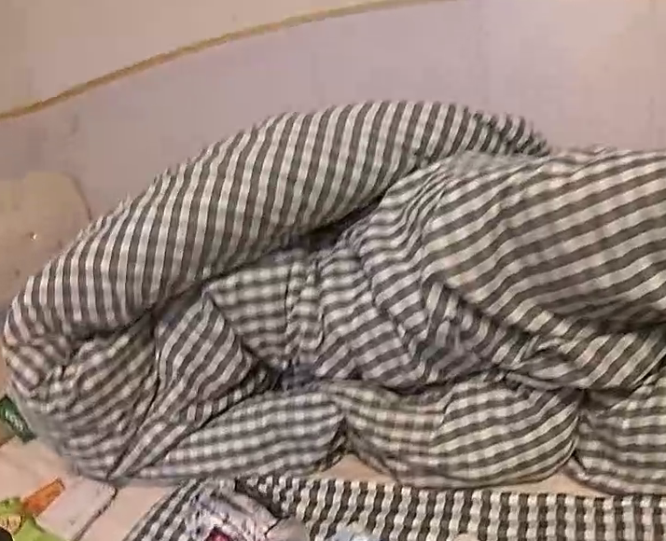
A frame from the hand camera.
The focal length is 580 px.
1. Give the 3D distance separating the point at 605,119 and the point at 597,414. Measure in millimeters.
921 mm
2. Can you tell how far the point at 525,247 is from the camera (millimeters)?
477 mm
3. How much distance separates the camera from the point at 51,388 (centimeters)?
55.5 cm
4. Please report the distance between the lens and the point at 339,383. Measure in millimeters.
617 mm
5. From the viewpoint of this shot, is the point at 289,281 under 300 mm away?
no
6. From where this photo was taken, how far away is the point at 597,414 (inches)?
19.7 in
